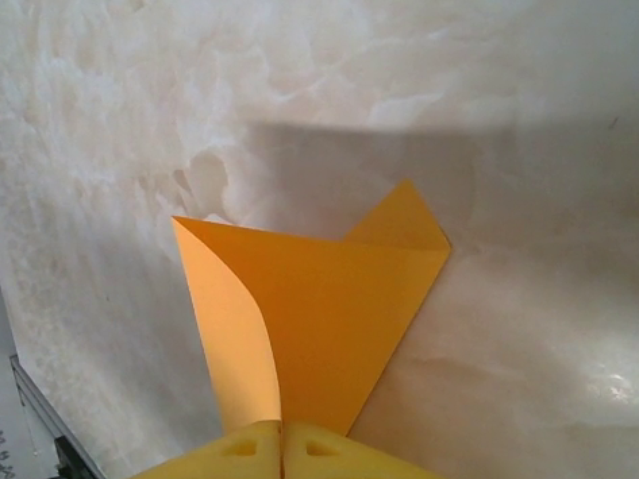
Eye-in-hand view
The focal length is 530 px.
Operator: Looking at this photo, is the sheet at pixel (331,311) or the spot at pixel (172,405) farther from where the picture was taken? Use a full sentence.
Robot: As for the sheet at pixel (331,311) and the spot at pixel (172,405), the farther away is the spot at pixel (172,405).
Operator: Compare the depth of the spot at pixel (481,305) and the spot at pixel (97,418); which is closer to the camera? Use a full sentence.
Robot: Of the spot at pixel (481,305) and the spot at pixel (97,418), the camera is closer to the spot at pixel (481,305).
Operator: Is the spot at pixel (210,448) nearer than 4.6 inches to the camera or not?
Robot: yes
Operator: closest to cam between the spot at pixel (169,406) and the spot at pixel (431,81)? Use a full sentence.
Robot: Between the spot at pixel (169,406) and the spot at pixel (431,81), the one that comes first in depth is the spot at pixel (431,81).
Operator: Compute the depth of the spot at pixel (327,208) in camera coordinates. In inches, please. Use a full sentence.
Robot: The spot at pixel (327,208) appears at a camera distance of 6.0 inches.
